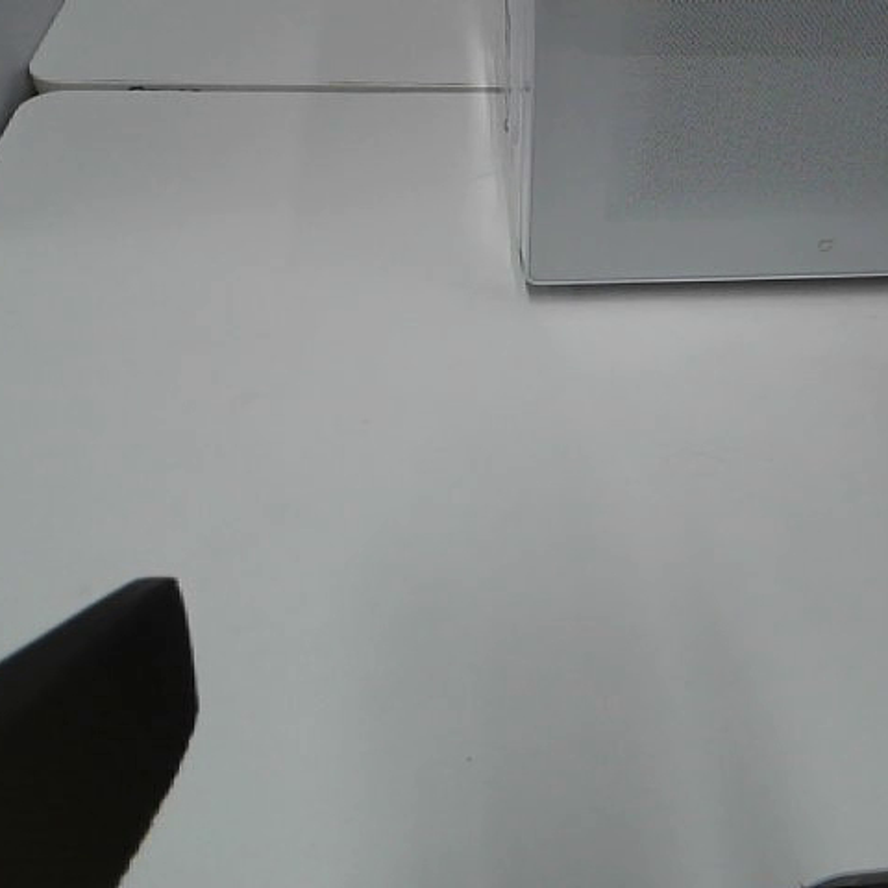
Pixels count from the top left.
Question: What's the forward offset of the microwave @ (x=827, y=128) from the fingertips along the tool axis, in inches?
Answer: 14.8 inches.

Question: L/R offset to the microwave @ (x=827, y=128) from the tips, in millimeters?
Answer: 139 millimeters to the right.

